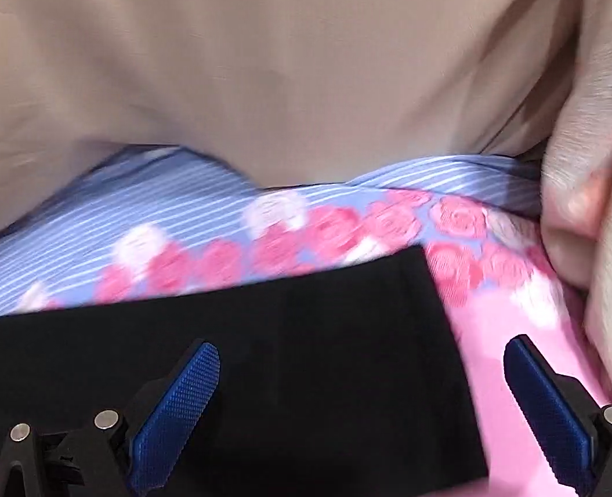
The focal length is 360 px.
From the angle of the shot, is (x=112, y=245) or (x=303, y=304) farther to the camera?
(x=112, y=245)

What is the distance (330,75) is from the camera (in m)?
0.168

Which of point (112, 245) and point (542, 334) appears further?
point (112, 245)

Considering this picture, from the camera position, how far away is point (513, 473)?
0.379 ft

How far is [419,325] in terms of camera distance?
160 millimetres

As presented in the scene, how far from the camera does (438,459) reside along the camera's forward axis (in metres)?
0.124

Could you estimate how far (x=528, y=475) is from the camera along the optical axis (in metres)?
0.113

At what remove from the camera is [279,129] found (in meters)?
0.199

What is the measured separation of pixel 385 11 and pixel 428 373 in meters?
0.165

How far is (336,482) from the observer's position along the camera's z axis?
0.124 meters

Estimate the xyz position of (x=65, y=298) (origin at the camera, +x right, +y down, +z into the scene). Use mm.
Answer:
(-159, 32, 195)

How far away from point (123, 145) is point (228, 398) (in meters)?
0.174

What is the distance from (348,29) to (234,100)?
2.79 inches

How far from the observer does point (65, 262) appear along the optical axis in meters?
0.213

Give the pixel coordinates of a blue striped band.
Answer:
[159, 213]

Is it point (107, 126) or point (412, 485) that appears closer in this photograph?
point (412, 485)

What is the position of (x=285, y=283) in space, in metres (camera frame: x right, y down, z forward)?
(-0.011, 0.018, 0.182)

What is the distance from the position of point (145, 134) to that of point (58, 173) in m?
0.077
